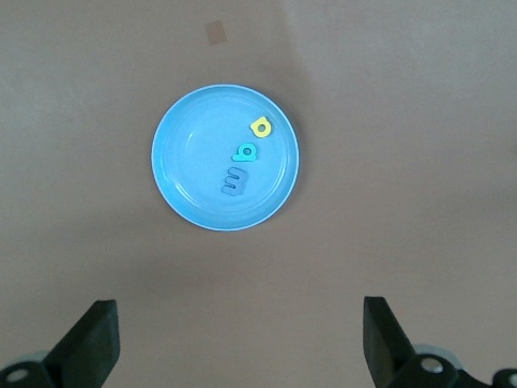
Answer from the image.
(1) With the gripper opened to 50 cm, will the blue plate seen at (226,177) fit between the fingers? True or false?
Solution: true
